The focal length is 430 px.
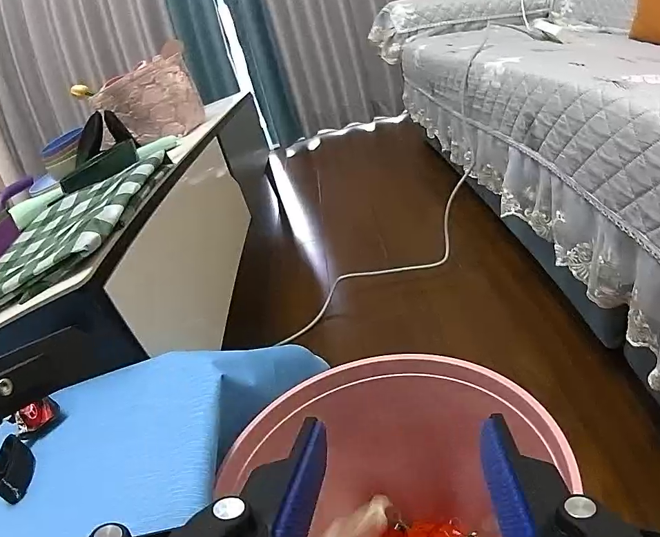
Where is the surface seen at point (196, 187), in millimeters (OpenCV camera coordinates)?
(-215, -132, 650)

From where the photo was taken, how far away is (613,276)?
1.392ft

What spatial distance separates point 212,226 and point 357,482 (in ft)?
1.553

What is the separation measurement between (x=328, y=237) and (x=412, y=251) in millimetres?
267

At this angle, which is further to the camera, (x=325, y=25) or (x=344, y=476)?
(x=325, y=25)

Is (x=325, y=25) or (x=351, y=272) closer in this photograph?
(x=351, y=272)

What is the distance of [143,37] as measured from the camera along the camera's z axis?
1.753 meters

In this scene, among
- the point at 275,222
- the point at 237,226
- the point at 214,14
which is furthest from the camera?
the point at 214,14

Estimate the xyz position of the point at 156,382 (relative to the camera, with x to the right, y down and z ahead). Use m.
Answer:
(-0.153, 0.092, 0.337)

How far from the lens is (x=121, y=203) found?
401mm

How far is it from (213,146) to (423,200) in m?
0.621

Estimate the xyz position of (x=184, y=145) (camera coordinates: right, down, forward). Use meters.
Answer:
(-0.260, -0.219, 0.700)

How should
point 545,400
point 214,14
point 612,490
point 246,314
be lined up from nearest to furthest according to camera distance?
point 612,490
point 545,400
point 246,314
point 214,14

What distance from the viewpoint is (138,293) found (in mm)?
403

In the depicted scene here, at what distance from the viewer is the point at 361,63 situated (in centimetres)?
193.5

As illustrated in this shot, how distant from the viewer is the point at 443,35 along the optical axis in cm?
130.6

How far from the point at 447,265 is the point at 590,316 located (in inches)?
14.63

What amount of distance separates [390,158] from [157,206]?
1.188m

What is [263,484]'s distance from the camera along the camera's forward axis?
8.6 centimetres

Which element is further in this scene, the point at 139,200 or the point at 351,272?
the point at 351,272

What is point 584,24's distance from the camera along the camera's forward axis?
1.063 metres

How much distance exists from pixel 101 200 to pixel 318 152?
1.501 metres

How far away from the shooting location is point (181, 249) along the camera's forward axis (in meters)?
0.541
